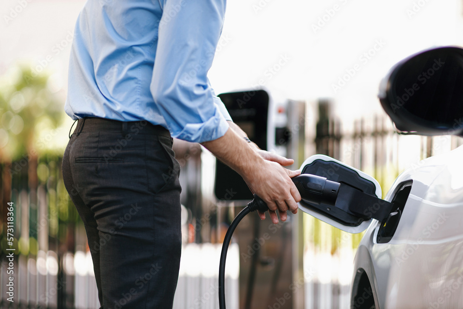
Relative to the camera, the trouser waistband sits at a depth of 5.4 ft.
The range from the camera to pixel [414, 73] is 5.7 ft.
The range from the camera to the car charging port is 5.7 ft.
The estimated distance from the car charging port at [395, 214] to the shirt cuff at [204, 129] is 1.9 ft.
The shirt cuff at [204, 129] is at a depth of 5.2 ft.
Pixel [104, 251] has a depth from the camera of 5.4 ft.
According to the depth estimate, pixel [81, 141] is 5.6 ft from the camera.
